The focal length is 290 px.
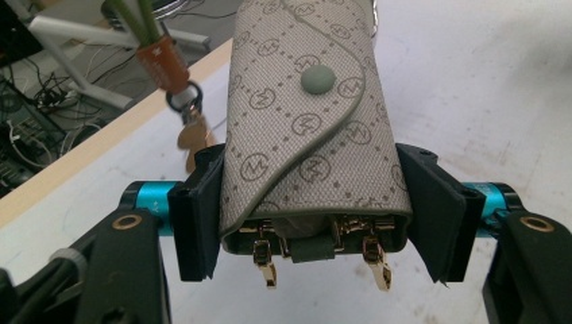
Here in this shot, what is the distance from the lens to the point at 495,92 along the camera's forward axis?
30.0 cm

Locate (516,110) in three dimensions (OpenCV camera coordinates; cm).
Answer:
(22.3, -5.1, 28.1)

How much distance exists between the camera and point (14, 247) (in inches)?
10.70

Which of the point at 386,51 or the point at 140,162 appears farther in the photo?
the point at 386,51

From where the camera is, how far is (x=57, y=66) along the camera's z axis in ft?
5.714

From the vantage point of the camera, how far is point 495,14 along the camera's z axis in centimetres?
39.0

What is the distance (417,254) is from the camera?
211mm

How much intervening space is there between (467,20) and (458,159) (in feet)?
0.816

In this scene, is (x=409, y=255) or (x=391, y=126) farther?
(x=391, y=126)

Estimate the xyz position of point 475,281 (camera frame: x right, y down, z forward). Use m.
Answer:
(0.127, 0.080, 0.194)

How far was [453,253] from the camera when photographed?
0.236 ft

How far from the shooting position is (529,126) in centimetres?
26.7

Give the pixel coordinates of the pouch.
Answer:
(306, 115)

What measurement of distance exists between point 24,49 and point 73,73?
0.910m

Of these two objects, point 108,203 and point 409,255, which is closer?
point 409,255

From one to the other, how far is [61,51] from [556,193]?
1835mm

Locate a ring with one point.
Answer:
(170, 100)

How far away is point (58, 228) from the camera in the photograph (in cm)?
27.7

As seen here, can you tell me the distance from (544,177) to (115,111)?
5.389 feet
